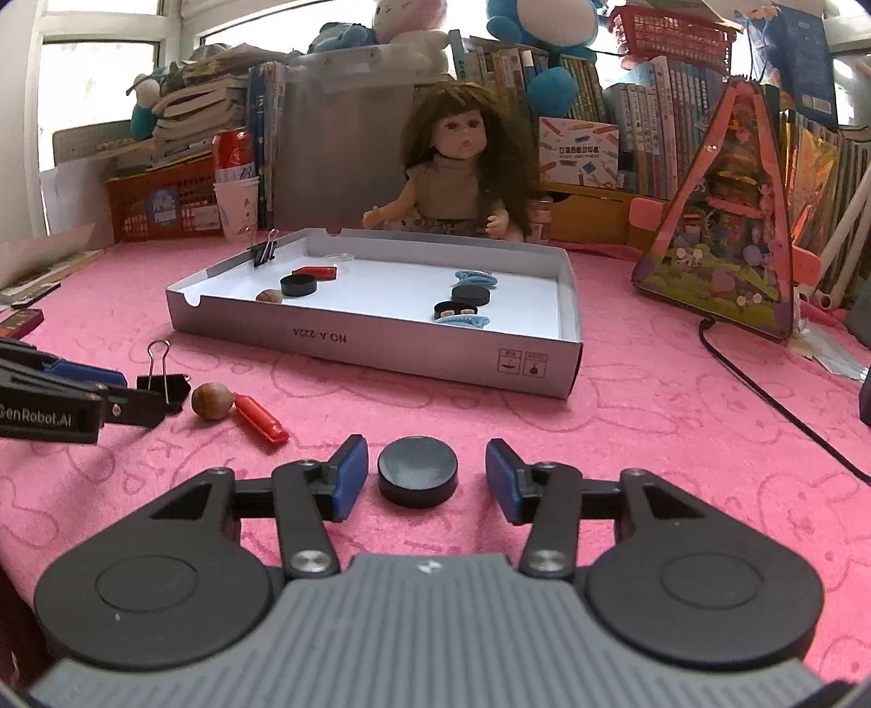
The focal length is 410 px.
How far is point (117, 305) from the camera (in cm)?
34.0
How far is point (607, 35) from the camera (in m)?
0.505
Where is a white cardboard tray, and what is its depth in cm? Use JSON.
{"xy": [381, 342], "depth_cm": 23.3}
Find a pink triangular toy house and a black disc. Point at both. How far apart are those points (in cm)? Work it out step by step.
Pink triangular toy house: at (723, 218), depth: about 30.8 cm
Black disc: at (418, 470), depth: about 15.6 cm
Gap across the image: about 34.1 cm
Depth gap = 30.8 - 15.6 = 15.2 cm
Total distance = sqrt(gap across the image^2 + depth gap^2) = sqrt(34.1^2 + 15.2^2) = 37.3 cm
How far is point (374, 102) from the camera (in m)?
0.535
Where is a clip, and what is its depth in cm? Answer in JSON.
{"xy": [164, 384], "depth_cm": 19.1}
